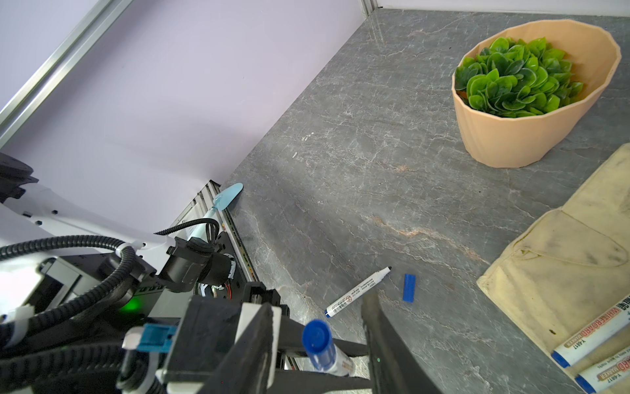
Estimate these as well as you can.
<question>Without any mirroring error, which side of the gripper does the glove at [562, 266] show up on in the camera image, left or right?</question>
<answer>right</answer>
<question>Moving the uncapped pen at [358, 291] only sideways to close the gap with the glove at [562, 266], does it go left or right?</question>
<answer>right</answer>
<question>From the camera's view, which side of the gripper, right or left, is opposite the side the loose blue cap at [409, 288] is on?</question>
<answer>left</answer>
